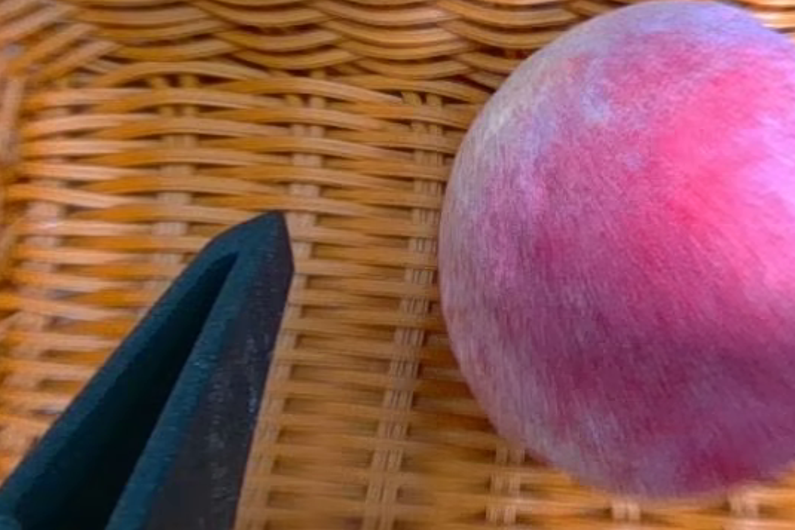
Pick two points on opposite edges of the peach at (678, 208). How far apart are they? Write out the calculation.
Actual span ≈ 6.6 cm
Endpoints: (678, 2), (678, 496)
Apparent span = 496 - 2 = 494 px
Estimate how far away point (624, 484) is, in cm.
13.2
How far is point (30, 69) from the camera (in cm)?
18.6
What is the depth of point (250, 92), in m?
0.192
